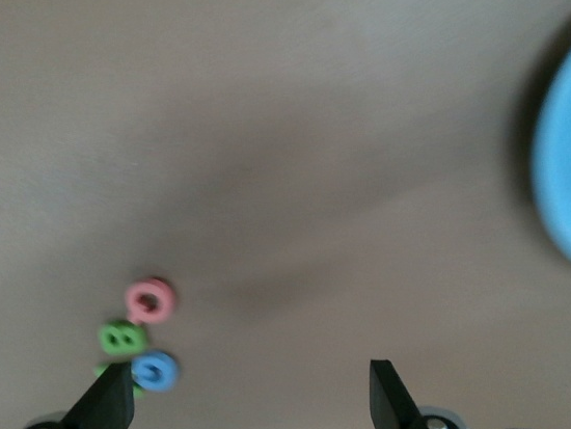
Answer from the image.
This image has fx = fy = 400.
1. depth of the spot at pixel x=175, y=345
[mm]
309 millimeters
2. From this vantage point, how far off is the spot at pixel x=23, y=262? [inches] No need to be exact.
12 inches
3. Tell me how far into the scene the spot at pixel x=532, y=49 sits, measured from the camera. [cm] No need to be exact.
23 centimeters
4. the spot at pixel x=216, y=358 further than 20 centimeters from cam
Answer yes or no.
Yes
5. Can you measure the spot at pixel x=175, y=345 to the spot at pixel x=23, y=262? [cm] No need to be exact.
13 centimeters
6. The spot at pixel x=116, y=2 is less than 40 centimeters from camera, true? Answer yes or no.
Yes
